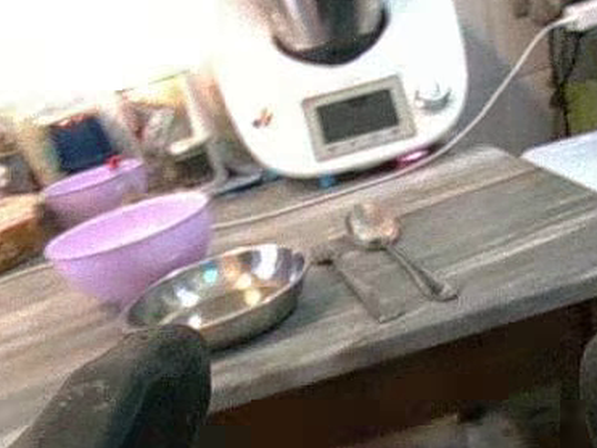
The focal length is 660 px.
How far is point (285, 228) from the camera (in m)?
0.673
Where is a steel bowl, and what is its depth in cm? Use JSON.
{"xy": [237, 294], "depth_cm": 50.8}
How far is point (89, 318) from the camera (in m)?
0.558
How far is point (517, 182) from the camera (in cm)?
62.1
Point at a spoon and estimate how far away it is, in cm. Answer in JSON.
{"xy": [374, 232], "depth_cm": 55.3}
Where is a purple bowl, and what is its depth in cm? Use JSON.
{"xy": [113, 257], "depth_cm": 50.1}
